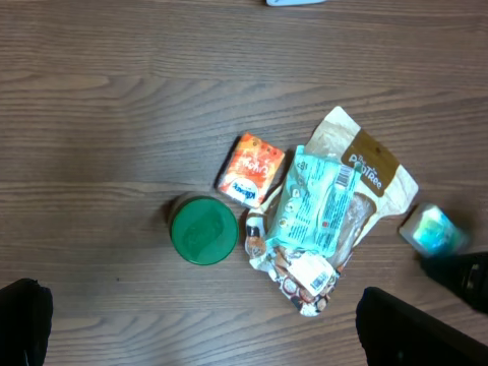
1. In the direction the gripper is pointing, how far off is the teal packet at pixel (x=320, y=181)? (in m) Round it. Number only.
0.27
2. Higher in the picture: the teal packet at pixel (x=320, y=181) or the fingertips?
the teal packet at pixel (x=320, y=181)
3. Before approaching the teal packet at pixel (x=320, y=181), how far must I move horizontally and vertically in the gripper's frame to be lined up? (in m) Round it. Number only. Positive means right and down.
(+0.13, +0.09)
